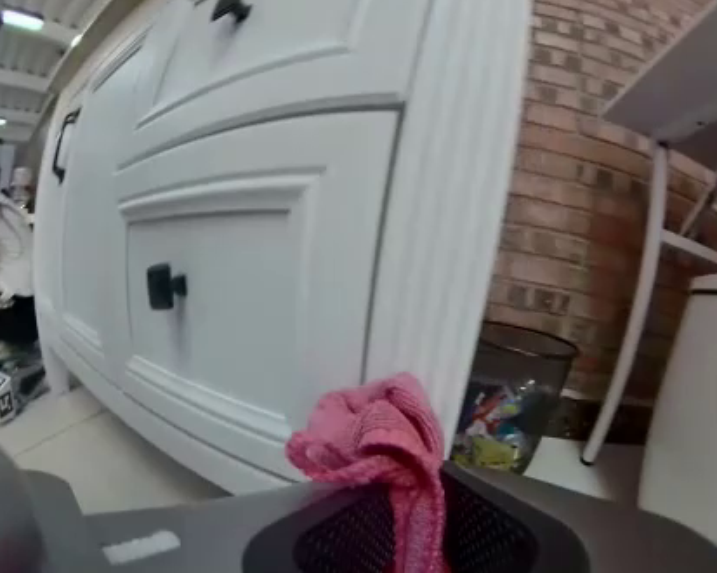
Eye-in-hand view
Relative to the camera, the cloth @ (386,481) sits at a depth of 8.0 cm.
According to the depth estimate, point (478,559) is 5.1 cm from the camera.
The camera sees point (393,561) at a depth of 7.5 cm.
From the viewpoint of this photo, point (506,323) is 54.4 cm away.
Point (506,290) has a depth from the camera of 54.7 cm.
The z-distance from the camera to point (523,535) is 3.8 cm.
